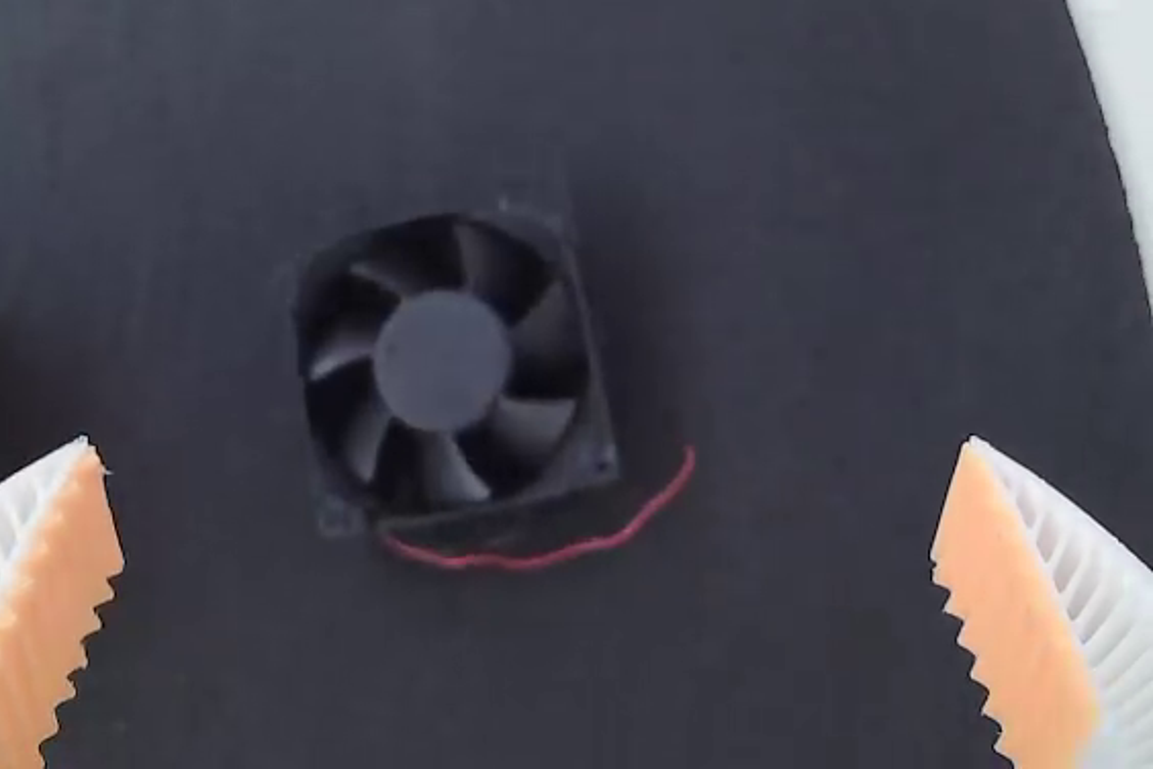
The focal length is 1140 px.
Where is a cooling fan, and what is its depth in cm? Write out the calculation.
Location: (454, 401)
Edge pixels: (424, 220), (473, 514)
Size in pixels = √((473 - 424)² + (514 - 220)²) = 298 px
Physical size ≈ 9.4 cm
Depth = focal length × physical size / size in pixels = 1140 × 9.4 / 298 = 36.0 cm
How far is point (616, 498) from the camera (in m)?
0.361
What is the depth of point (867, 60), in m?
0.394
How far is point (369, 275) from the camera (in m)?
0.351
